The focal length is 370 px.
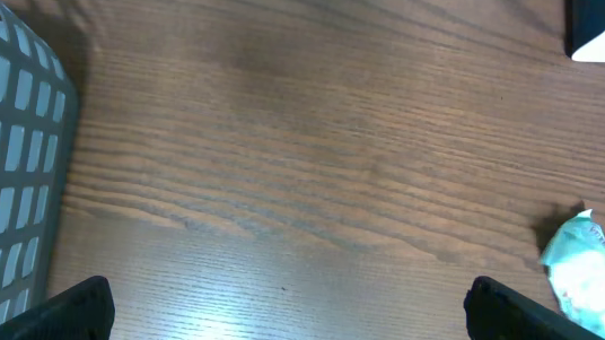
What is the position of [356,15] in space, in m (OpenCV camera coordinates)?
(0.048, -0.140, 0.333)

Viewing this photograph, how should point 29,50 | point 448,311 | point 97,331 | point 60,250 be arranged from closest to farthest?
point 97,331 → point 29,50 → point 60,250 → point 448,311

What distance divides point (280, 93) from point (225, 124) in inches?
2.20

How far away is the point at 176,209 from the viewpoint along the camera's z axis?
309mm

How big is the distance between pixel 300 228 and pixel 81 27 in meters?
0.26

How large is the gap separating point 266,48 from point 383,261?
0.702 feet

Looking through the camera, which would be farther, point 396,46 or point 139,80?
point 396,46

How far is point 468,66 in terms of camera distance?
341 millimetres

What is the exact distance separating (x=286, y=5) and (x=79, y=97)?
198 mm

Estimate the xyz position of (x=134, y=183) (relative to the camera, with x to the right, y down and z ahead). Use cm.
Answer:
(-14.3, 1.2, 30.6)

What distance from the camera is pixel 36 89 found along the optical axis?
0.22m

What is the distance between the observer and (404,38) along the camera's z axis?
337mm

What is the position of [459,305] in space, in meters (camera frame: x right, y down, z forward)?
(0.139, 0.120, 0.328)

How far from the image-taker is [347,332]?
1.042ft

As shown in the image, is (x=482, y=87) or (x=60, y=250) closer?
(x=60, y=250)

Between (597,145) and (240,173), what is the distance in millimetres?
329

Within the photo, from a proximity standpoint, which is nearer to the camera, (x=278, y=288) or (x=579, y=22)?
(x=278, y=288)

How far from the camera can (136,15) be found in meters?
0.31

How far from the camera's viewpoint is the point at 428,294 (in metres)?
0.33

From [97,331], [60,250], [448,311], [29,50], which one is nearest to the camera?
[97,331]

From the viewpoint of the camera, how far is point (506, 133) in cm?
34.1

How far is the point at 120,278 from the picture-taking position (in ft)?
0.99

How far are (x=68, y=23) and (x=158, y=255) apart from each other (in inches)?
8.54
